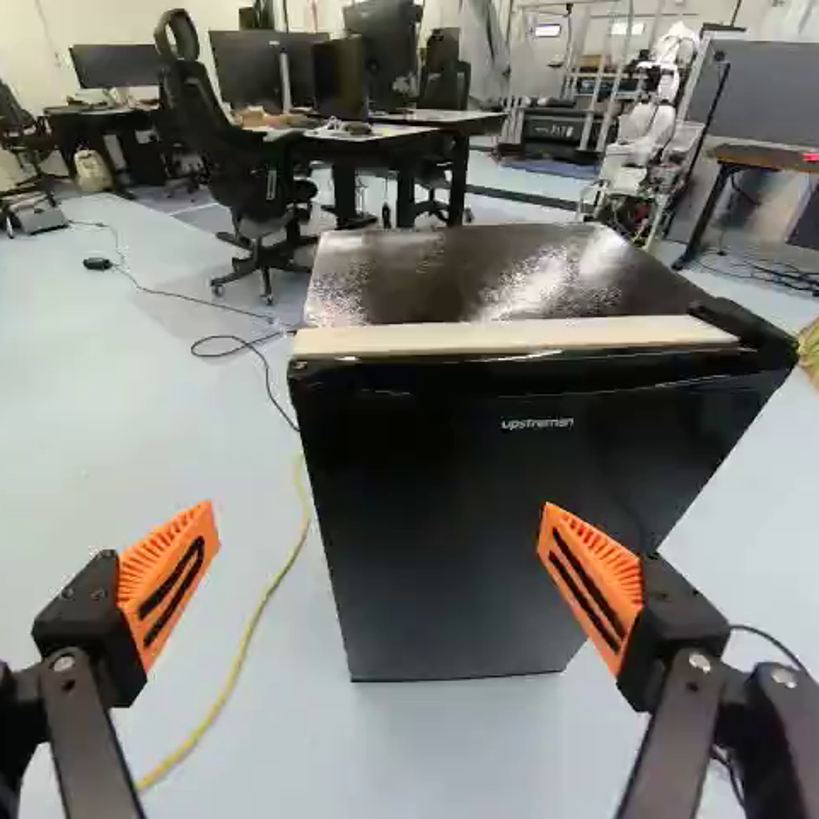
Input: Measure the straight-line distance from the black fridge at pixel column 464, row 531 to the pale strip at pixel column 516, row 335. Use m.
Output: 0.254 meters.
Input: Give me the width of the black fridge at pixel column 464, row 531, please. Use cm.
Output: 45.3 centimeters.
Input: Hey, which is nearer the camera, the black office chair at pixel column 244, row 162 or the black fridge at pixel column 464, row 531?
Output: The black fridge.
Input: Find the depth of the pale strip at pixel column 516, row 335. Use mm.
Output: 396 millimeters.
